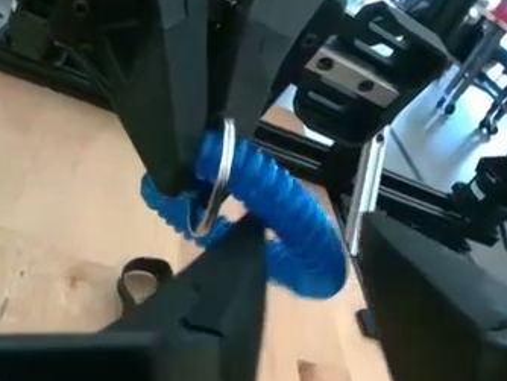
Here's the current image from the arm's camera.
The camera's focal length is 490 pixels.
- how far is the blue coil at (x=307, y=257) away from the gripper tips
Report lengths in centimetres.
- Measured at the fingertips, my distance to the blue coil at (x=307, y=257) is 0.7 cm.
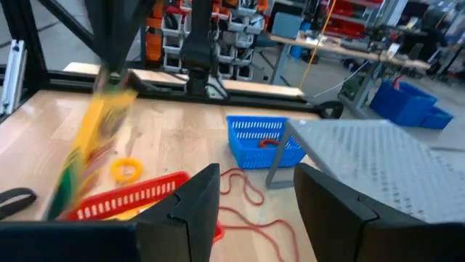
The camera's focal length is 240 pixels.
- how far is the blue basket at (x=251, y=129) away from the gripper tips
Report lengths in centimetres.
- Measured at the fingertips, my distance to the blue basket at (x=251, y=129) is 40.4 cm.
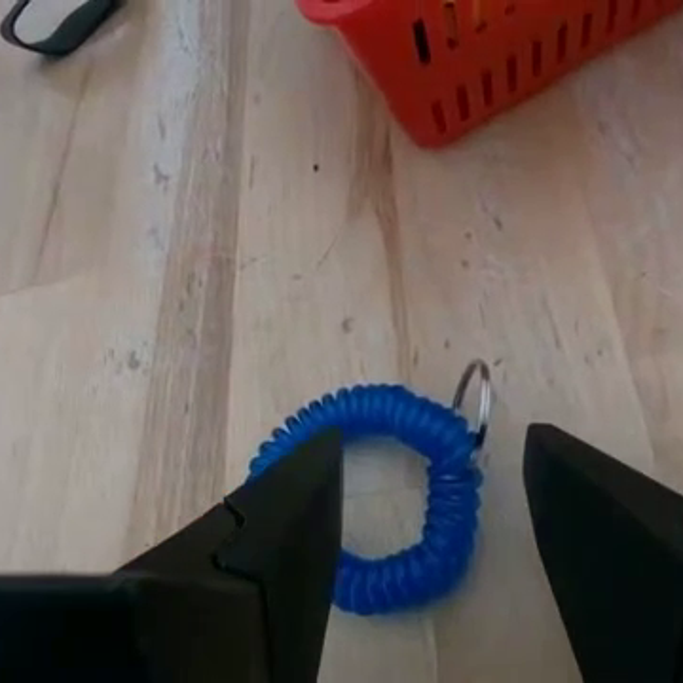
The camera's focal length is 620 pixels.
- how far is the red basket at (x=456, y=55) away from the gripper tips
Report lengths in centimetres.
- Measured at the fingertips, my distance to the red basket at (x=456, y=55) is 8.7 cm.
